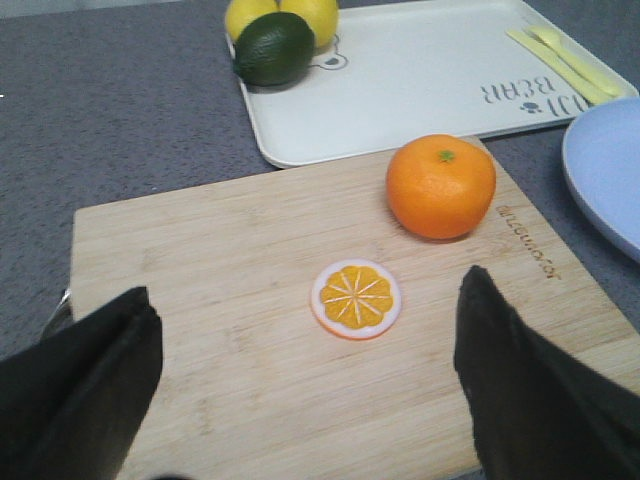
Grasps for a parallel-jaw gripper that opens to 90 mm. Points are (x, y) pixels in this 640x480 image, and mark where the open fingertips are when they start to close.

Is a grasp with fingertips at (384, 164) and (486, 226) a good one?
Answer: Yes

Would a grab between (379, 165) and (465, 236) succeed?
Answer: Yes

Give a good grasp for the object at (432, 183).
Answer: [[386, 163], [495, 218]]

